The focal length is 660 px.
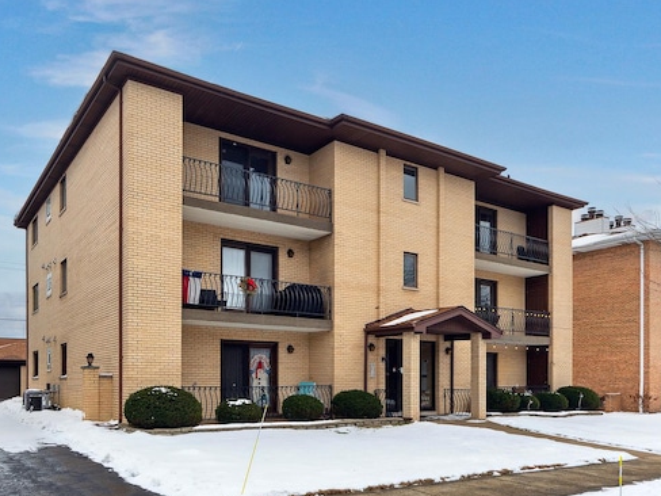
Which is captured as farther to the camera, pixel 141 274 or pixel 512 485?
pixel 141 274

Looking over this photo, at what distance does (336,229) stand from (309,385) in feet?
14.5

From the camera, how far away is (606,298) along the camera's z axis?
28850 mm

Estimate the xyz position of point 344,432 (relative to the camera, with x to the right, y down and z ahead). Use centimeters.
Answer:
(33, 436, 1559)

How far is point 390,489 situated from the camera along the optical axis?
31.9 feet

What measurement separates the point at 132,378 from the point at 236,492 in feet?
21.9

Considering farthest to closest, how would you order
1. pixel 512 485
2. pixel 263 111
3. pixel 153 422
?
pixel 263 111 → pixel 153 422 → pixel 512 485

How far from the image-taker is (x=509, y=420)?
1951 cm

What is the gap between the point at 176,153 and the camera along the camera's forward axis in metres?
15.7

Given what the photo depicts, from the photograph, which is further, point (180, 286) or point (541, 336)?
point (541, 336)

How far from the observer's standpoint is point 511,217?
26.7m

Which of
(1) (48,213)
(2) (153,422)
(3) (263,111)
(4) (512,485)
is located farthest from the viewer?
(1) (48,213)

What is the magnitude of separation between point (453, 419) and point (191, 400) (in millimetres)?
8408

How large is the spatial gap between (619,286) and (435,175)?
38.4ft

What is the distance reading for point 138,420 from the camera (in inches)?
539

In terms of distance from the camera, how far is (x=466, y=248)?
2246 cm

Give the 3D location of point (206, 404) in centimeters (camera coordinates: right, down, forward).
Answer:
(-322, 406, 1697)

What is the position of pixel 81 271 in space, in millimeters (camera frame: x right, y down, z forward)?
(-7108, 678, 18446)

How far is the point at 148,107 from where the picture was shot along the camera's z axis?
603 inches

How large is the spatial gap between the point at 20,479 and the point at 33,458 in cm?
185

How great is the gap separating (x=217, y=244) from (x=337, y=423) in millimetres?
5757

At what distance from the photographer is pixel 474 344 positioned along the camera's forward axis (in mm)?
19798

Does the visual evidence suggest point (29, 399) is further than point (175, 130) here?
Yes
